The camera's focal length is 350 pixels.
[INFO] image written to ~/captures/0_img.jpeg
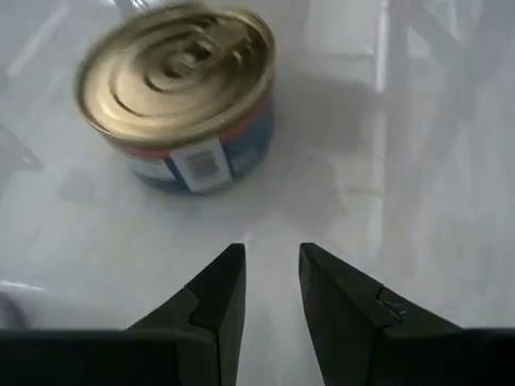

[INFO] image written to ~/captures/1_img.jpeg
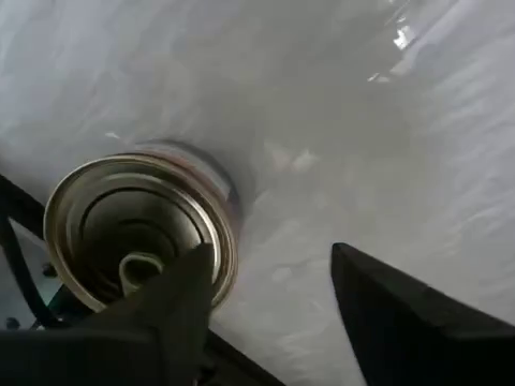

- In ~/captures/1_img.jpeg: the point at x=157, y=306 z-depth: 6.4 cm
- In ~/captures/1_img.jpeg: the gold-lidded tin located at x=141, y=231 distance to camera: 13.0 cm
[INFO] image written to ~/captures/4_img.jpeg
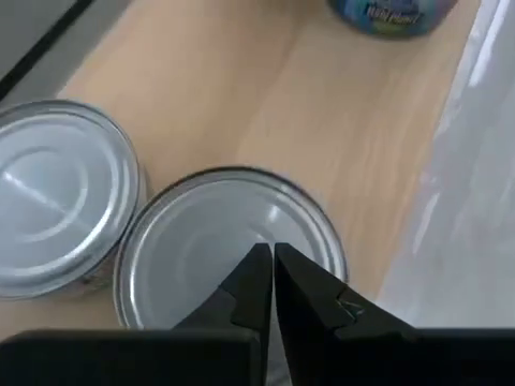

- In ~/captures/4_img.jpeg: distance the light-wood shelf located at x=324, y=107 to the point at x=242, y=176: 8.1 cm
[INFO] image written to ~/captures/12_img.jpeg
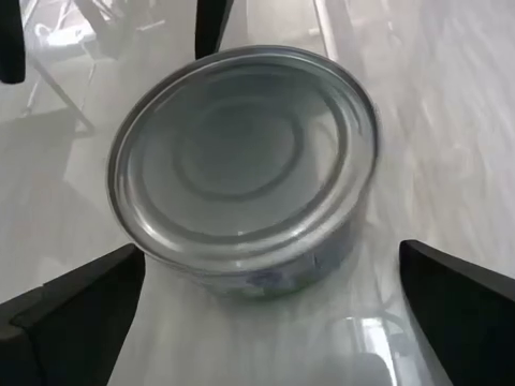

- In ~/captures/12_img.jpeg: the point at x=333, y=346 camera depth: 10.0 cm
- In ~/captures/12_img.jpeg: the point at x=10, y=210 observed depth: 14.5 cm
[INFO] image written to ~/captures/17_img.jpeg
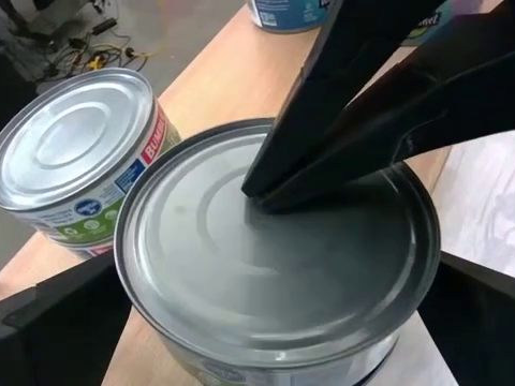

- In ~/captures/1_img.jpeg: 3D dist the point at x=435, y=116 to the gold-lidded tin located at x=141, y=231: 13.5 cm
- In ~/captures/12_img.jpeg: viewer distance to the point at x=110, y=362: 8.4 cm
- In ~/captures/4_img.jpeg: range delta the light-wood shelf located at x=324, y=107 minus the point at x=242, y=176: 5.9 cm
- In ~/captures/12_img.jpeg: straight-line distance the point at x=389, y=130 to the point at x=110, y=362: 11.6 cm
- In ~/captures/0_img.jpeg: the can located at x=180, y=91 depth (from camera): 14.1 cm
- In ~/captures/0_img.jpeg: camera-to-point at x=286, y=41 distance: 21.1 cm
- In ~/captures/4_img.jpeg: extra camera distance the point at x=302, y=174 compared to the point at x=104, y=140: 3.3 cm
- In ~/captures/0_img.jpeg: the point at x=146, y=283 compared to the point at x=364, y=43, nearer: the point at x=146, y=283
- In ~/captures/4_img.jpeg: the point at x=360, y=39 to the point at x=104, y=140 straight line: 14.9 cm
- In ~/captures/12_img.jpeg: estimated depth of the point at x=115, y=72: 17.6 cm
